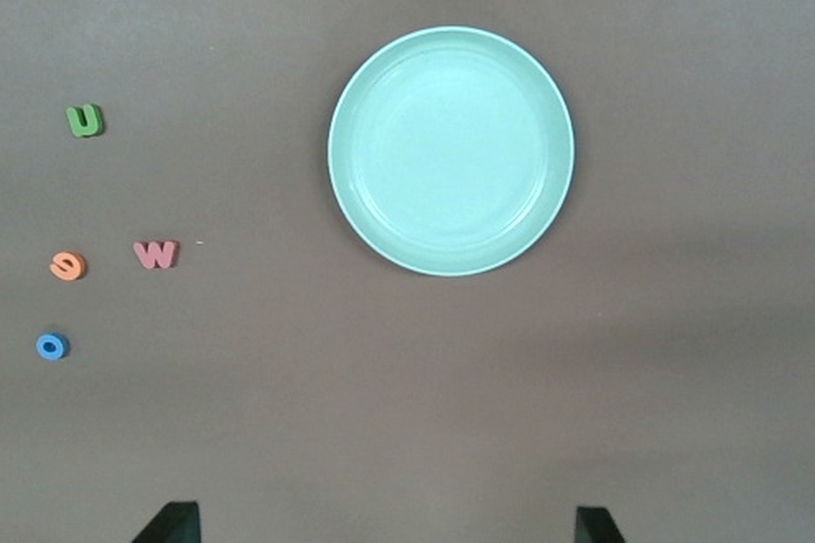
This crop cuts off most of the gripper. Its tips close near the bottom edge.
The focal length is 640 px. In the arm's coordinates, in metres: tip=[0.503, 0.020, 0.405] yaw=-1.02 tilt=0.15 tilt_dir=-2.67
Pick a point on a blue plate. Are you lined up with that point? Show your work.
Blue plate: at (451, 134)
Where the gripper would land: (423, 234)
Error right in the image ≈ 0.025 m
Error up in the image ≈ 0.084 m
Image right, in the arm's axes = (cos(yaw), sin(yaw)) = (cos(-1.02), sin(-1.02)) = (0.523, -0.852)
Image up, in the arm's axes = (-sin(yaw), cos(yaw)) = (0.852, 0.523)
Move = error right × image right + error up × image up = 0.025 × (0.523, -0.852) + 0.084 × (0.852, 0.523) = (0.085, 0.023) m
Target = tip + move = (0.503, 0.020) + (0.085, 0.023) = (0.588, 0.043) m
Length of the move = √(0.085² + 0.023²) = 0.088 m
Lined up (within 0.02 m)? 0.088 ≥ 0.02, so no
